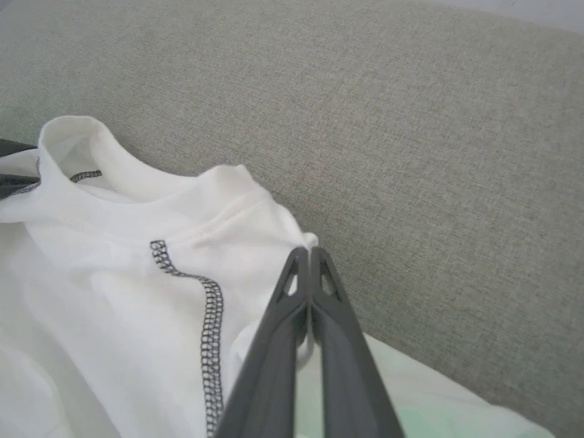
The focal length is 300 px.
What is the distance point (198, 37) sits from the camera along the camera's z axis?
25.7 centimetres

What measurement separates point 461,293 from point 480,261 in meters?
0.019

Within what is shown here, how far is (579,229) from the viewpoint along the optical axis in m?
0.136

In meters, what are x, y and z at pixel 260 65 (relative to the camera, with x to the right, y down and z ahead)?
(-0.024, -0.115, 0.226)

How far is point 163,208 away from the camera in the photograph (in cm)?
15.4

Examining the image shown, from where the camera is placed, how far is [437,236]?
148 mm

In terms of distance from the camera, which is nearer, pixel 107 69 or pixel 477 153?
pixel 477 153

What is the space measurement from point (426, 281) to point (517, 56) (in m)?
0.174

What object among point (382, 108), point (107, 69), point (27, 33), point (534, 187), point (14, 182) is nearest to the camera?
point (534, 187)

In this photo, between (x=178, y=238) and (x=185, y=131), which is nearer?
(x=178, y=238)

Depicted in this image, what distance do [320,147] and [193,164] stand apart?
0.082 meters

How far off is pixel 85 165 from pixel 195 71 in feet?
0.345

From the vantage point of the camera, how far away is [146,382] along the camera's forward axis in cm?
14.5

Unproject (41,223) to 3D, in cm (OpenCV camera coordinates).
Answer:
(-15.3, 0.3, 18.8)

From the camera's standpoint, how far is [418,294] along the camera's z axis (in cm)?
13.8

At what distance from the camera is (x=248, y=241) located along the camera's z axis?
141 millimetres

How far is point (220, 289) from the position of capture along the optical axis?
146mm

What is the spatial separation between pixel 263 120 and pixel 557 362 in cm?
20.1

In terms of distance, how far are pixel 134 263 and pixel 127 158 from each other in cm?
7.7

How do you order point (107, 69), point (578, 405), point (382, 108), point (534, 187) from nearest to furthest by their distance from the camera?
point (578, 405) < point (534, 187) < point (382, 108) < point (107, 69)

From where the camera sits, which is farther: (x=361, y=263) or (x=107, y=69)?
(x=107, y=69)

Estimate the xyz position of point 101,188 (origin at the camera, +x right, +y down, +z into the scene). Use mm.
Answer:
(-120, -19, 194)

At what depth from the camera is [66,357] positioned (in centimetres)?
16.1
